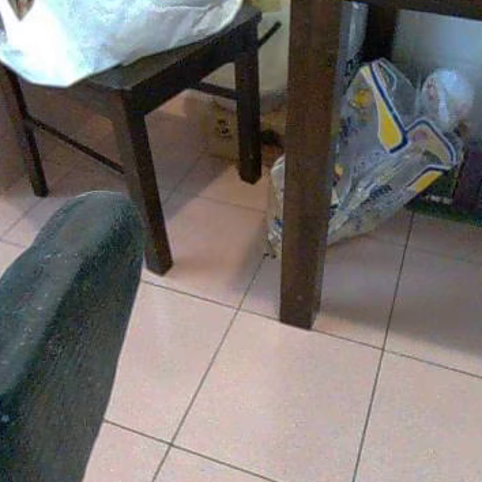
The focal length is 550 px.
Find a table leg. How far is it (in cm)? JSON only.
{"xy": [316, 64], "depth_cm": 63.3}
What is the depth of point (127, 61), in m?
0.83
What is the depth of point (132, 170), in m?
0.88
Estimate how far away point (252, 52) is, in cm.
104.5
